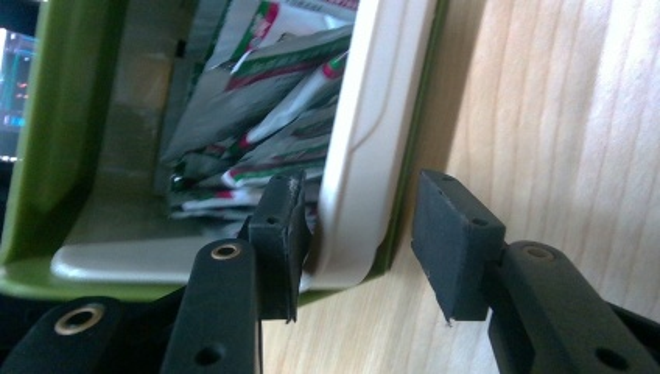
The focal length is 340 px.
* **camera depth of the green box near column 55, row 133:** 9.2 cm
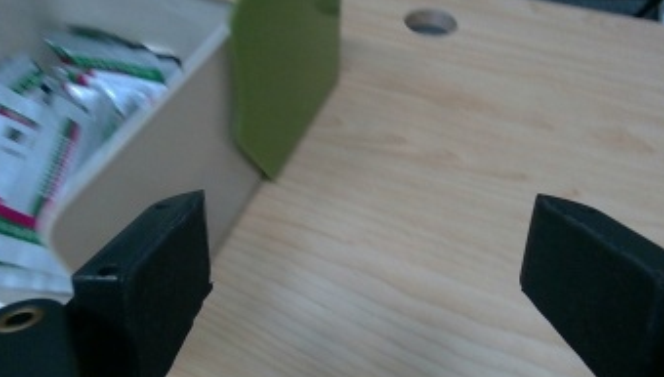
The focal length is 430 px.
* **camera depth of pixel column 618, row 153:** 30.0 cm
